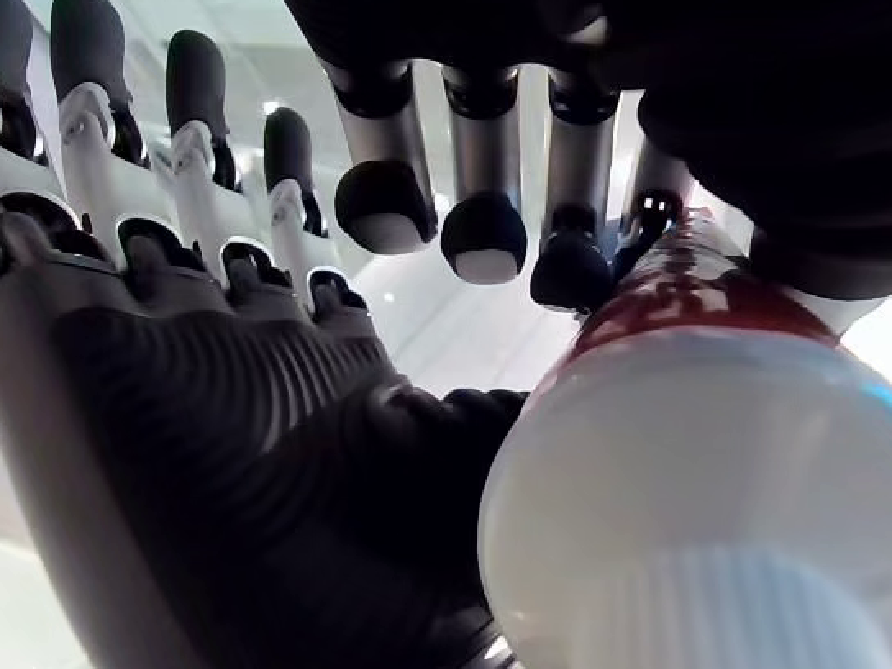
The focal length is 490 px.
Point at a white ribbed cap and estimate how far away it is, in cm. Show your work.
Location: (710, 643)
Edges: (571, 643), (886, 643)
Apparent size = 886 - 571 = 315 px
Real size: about 2.8 cm
Distance = focal length * real size / apparent size = 490 * 2.8 / 315 = 4.4 cm
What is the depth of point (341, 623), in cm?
9.2
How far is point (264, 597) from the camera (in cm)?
8.8
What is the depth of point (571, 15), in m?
0.064
